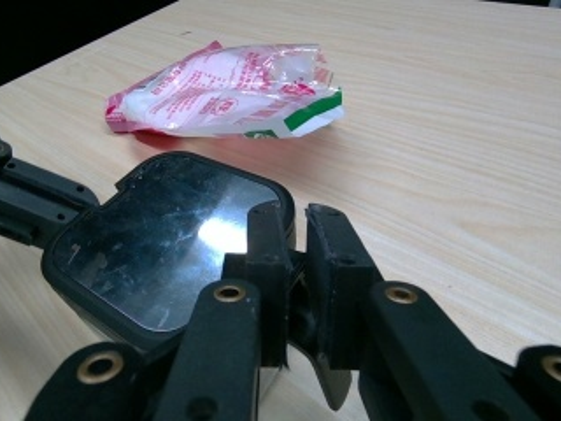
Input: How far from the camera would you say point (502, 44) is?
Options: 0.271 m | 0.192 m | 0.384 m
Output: 0.384 m
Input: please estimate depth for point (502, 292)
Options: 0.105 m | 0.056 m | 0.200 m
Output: 0.200 m
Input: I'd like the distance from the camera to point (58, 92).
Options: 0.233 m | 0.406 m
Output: 0.406 m
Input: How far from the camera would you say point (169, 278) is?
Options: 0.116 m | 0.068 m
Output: 0.116 m
